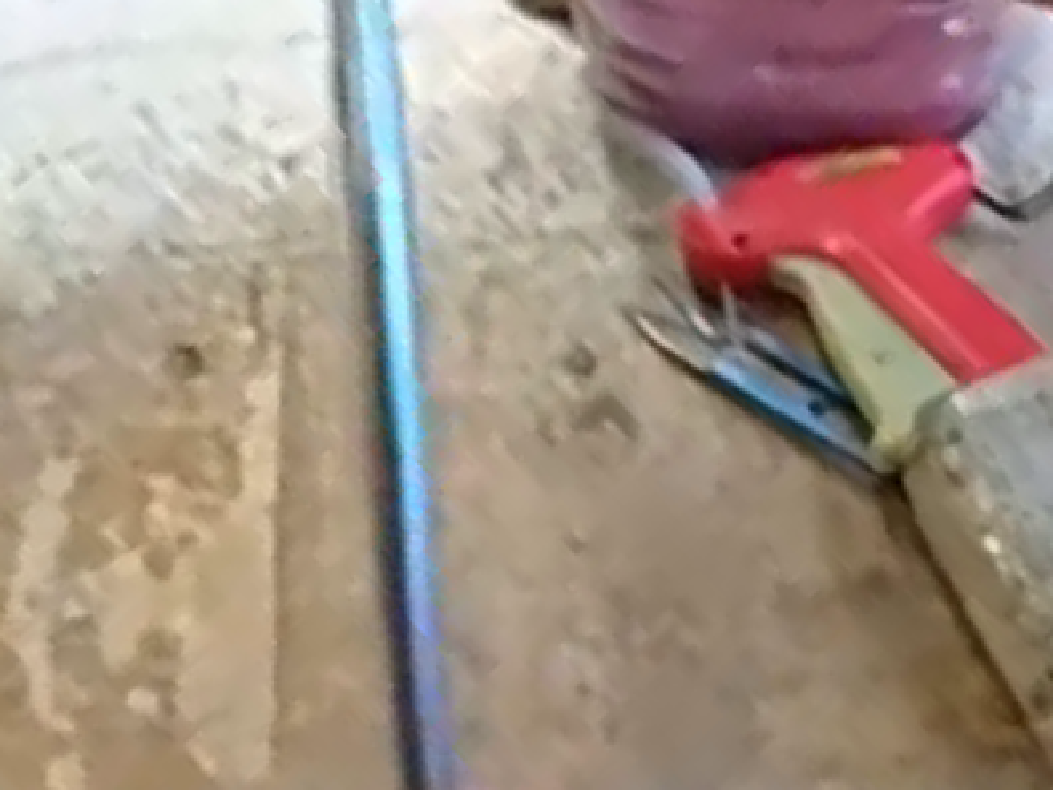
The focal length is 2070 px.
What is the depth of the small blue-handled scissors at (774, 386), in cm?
67.1
